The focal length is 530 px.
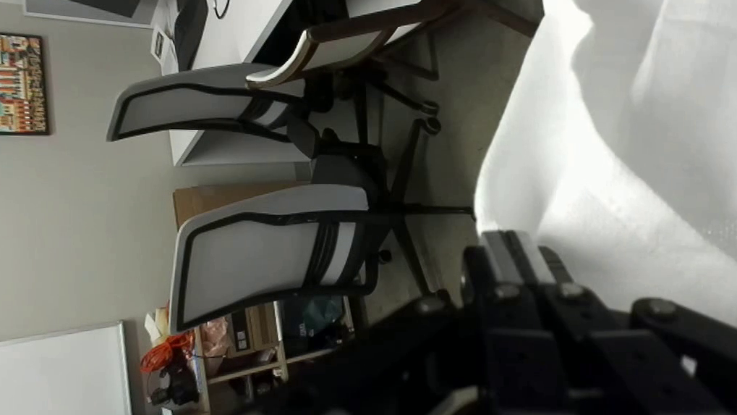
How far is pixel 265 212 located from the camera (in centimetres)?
137.1

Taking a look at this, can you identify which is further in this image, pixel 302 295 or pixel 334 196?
pixel 302 295

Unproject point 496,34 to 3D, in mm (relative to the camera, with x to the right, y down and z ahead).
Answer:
(392, -529, 1599)

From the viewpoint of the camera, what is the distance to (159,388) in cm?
195.9

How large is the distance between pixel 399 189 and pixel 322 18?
59.0 centimetres

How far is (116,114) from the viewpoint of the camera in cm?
146.8

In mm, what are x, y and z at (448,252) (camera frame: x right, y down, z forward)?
(291, 162, 1900)

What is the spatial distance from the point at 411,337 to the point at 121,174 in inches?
89.01

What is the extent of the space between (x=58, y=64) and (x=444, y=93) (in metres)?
1.495

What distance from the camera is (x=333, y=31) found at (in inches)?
45.55

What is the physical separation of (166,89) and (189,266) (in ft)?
1.638

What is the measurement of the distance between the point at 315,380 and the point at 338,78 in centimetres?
185.4

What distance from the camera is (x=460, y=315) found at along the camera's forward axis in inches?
4.93

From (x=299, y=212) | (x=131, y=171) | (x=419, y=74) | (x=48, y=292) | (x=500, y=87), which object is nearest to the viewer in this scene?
(x=299, y=212)

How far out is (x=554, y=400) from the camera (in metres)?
0.085

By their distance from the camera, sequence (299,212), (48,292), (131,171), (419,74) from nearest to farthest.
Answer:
(299,212) < (419,74) < (48,292) < (131,171)

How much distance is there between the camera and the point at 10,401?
6.020ft

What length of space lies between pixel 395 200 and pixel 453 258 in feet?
1.004

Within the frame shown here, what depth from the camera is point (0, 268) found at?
6.263 feet

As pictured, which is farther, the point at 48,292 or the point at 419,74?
the point at 48,292

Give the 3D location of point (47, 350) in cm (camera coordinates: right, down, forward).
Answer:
(-110.2, 49.2, 191.2)

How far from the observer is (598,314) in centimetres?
11.7
